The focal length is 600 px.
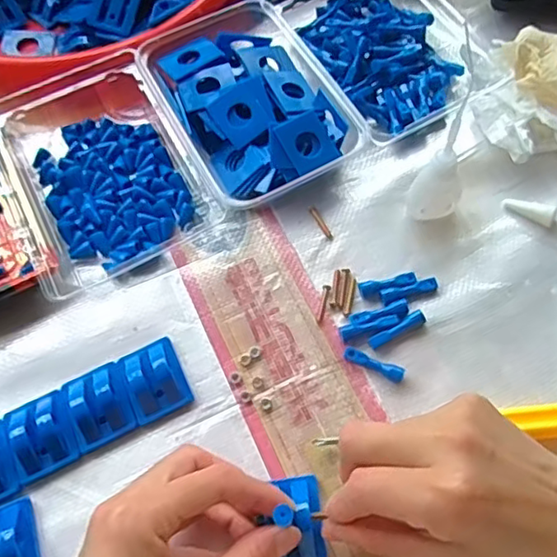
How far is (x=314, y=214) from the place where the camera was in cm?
41.3

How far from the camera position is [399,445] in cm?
27.3

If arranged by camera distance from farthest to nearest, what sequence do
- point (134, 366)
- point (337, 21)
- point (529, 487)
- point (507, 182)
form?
point (337, 21), point (507, 182), point (134, 366), point (529, 487)

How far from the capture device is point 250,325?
0.385 meters

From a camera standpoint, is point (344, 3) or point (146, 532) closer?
point (146, 532)

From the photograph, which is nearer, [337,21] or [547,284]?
[547,284]

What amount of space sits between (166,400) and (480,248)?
221mm

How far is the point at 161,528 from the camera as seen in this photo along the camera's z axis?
282 millimetres

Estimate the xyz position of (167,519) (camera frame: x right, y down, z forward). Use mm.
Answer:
(-49, 107, 284)

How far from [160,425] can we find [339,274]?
0.142 metres

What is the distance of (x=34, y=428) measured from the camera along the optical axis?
0.358 m

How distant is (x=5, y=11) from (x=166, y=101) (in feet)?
0.645

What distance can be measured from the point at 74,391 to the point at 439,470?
21.8 centimetres

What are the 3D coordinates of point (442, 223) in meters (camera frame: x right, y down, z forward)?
(0.112, -0.037, 0.405)

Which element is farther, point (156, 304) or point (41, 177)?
point (41, 177)

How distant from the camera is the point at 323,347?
37.4 centimetres

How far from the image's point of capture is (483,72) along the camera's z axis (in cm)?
43.3

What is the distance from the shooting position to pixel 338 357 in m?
0.370

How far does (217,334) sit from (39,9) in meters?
0.336

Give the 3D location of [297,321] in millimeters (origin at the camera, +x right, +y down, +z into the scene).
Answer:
(12, 27, 382)

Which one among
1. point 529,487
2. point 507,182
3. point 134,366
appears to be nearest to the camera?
point 529,487

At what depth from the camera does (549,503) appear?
0.880ft

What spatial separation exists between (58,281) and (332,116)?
213mm
